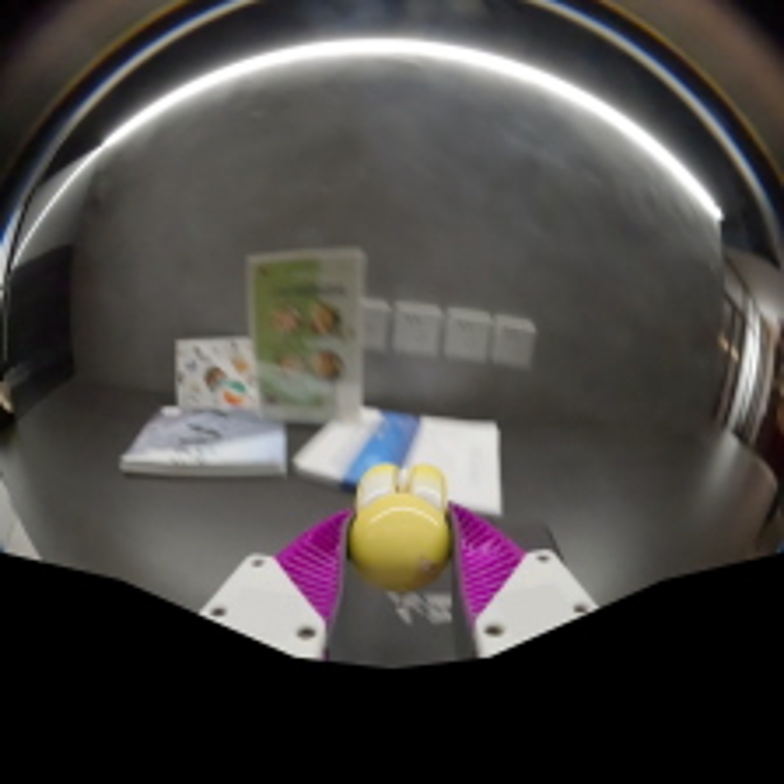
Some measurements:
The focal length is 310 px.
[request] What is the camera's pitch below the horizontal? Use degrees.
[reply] About 21°
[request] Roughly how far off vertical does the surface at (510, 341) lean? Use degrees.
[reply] About 2°
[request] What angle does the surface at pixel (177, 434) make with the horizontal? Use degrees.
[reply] About 1°
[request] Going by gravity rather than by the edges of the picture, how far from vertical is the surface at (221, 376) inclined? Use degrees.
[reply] About 16°
